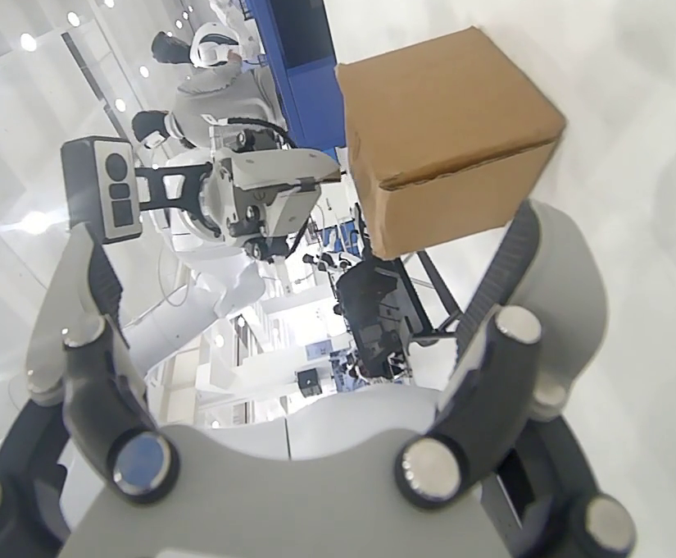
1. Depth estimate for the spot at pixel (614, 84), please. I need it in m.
0.136
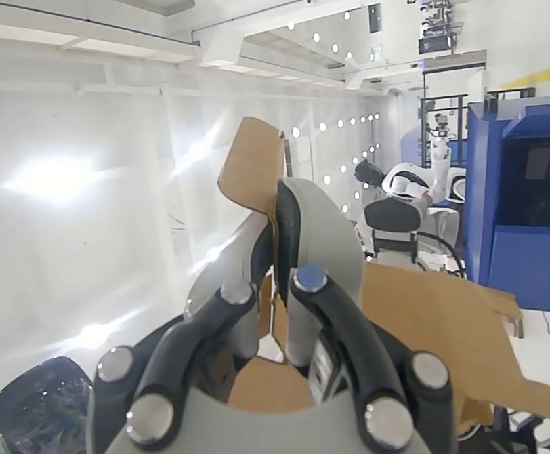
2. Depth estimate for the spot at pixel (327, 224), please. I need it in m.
0.104
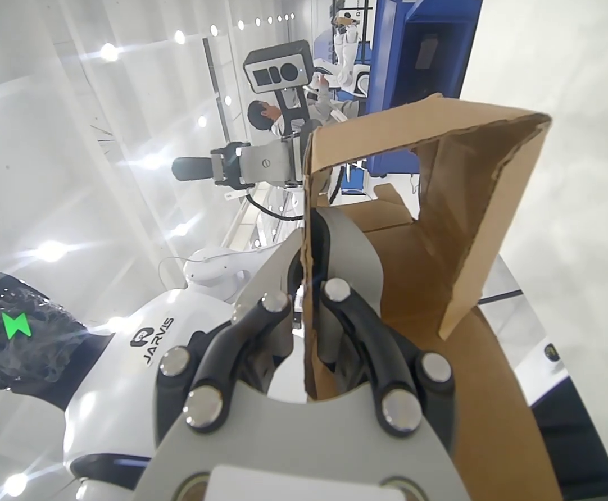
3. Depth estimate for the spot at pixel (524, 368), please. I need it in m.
0.735
